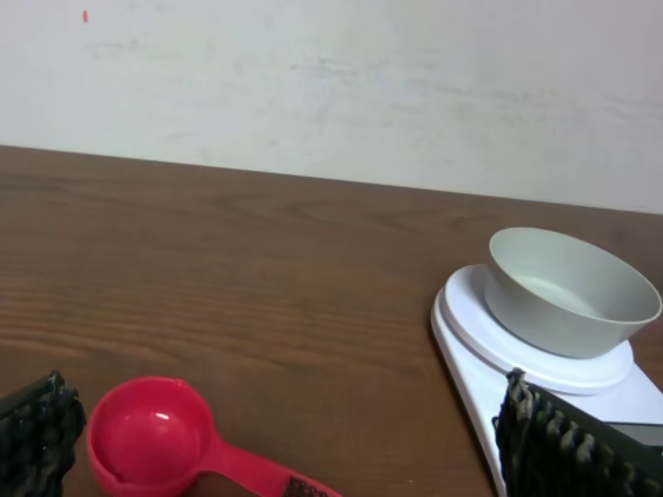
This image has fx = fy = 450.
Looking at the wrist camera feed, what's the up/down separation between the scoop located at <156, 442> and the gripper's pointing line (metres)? Down by 0.130 m
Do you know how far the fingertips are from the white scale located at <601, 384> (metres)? 0.314 m
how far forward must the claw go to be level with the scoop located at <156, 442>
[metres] 0.101 m
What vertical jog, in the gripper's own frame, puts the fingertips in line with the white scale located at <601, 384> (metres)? Down by 0.152 m
